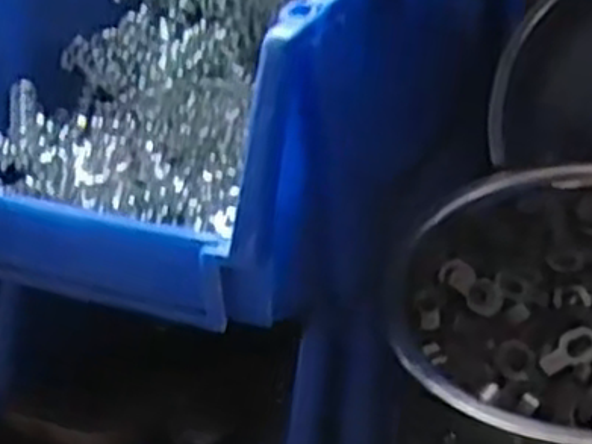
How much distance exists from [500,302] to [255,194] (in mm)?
158

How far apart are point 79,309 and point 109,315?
0.056 feet

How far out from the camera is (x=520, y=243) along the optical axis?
1.774ft

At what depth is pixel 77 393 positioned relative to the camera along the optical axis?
0.558 m

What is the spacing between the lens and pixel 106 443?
1.809ft

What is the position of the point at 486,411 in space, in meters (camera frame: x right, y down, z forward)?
(0.082, 0.081, 0.440)

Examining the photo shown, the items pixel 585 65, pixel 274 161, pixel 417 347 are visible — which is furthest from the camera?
pixel 585 65

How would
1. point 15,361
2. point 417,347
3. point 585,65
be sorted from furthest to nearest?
point 585,65, point 15,361, point 417,347

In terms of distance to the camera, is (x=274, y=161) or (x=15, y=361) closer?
(x=274, y=161)

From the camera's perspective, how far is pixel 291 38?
1.319ft

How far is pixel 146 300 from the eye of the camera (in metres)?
0.460

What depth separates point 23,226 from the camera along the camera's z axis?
1.592ft

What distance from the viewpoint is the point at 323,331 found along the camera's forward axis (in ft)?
1.602

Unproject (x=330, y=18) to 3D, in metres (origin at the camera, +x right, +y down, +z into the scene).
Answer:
(0.014, -0.083, 0.425)

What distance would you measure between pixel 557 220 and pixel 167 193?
8.36 inches

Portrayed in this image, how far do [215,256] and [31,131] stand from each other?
5.28 inches

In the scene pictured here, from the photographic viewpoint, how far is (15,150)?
502 millimetres

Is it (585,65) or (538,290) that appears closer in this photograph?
(538,290)

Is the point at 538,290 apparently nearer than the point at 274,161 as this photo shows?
No

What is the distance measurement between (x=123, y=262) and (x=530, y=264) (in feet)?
0.686

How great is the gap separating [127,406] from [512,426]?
21.8 cm

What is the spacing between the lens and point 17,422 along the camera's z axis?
0.554 m

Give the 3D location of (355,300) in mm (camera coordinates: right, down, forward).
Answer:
(28, 37, 493)
